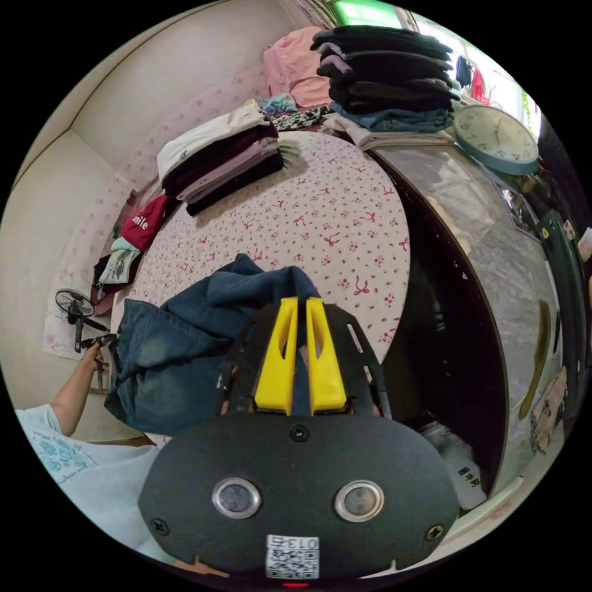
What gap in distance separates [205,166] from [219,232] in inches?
7.39

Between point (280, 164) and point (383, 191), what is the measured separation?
0.975ft

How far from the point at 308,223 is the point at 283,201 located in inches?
4.00

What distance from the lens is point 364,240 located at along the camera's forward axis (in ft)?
0.897

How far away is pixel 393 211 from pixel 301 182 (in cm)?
22.8

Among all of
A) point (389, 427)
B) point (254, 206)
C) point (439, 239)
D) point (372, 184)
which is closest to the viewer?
point (389, 427)

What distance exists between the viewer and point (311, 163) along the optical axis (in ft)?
1.260

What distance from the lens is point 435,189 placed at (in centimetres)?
23.0

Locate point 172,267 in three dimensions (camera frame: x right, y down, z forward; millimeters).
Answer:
(-371, -99, 432)

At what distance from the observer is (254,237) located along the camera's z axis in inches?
13.90

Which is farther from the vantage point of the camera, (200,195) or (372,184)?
(200,195)

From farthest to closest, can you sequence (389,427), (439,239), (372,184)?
(372,184), (439,239), (389,427)

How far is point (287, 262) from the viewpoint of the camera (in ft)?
1.003

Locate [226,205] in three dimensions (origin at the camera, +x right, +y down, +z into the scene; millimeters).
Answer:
(-206, -276, 434)

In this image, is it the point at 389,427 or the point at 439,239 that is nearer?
the point at 389,427

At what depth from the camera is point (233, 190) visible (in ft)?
1.439

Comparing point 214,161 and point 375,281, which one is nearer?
point 375,281

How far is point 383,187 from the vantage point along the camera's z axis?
295 mm

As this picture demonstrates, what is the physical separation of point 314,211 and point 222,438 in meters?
0.366

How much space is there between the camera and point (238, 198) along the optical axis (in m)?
0.425

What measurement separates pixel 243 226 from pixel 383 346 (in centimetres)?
37.7

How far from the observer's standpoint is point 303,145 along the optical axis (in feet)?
1.419

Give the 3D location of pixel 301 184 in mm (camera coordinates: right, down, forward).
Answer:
(10, -284, 365)
